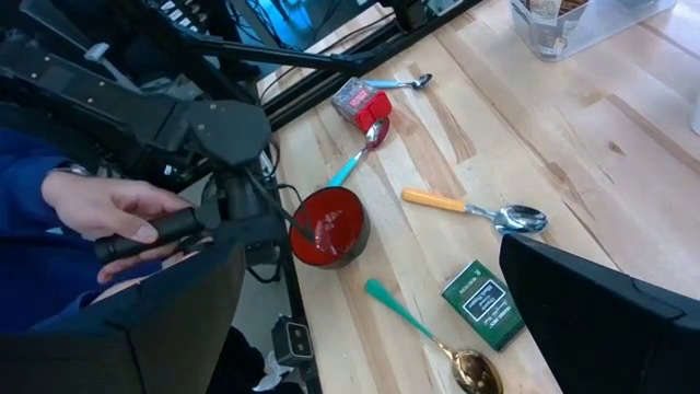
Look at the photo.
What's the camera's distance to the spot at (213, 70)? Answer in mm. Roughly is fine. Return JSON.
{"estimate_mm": 591}
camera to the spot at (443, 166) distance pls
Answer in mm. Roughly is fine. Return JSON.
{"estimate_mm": 510}
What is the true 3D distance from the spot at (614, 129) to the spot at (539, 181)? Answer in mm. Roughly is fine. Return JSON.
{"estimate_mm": 106}
